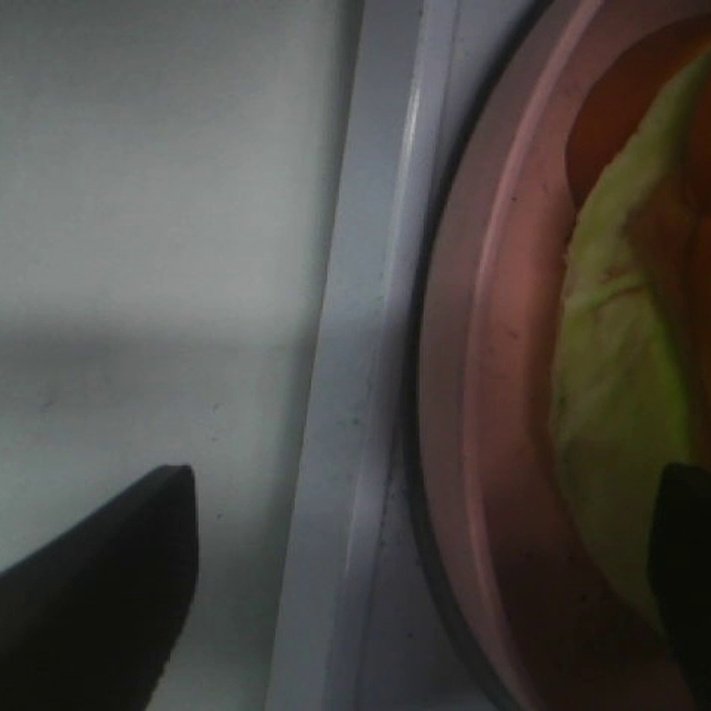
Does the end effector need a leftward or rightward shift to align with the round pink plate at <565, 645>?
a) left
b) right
b
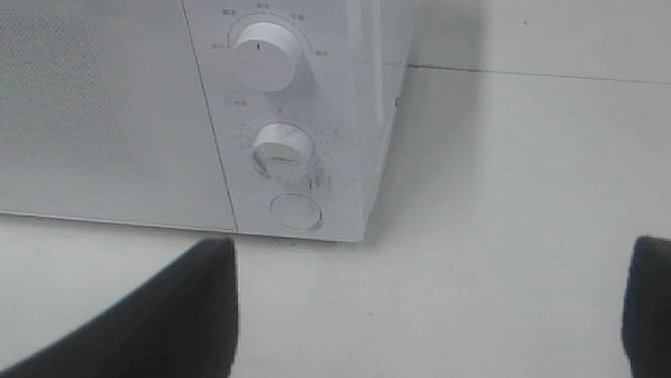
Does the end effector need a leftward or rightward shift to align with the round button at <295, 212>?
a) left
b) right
a
